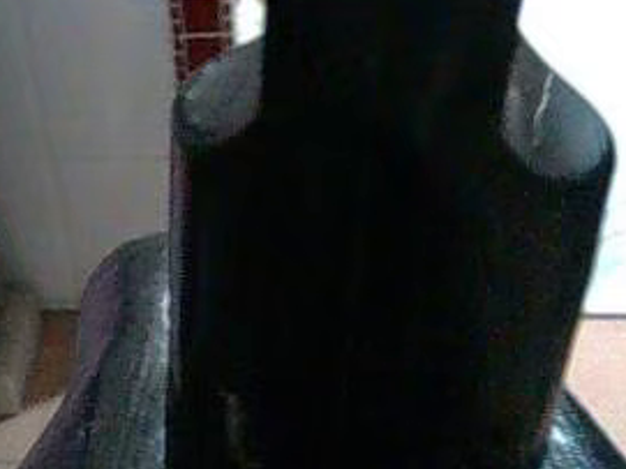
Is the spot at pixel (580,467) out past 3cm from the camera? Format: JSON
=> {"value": true}
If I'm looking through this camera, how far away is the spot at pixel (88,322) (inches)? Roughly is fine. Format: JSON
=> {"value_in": 3}
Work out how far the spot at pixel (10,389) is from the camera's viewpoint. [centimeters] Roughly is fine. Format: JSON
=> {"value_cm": 114}
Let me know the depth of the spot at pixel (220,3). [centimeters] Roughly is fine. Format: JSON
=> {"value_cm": 108}
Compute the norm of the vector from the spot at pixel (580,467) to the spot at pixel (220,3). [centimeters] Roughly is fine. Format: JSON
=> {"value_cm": 105}
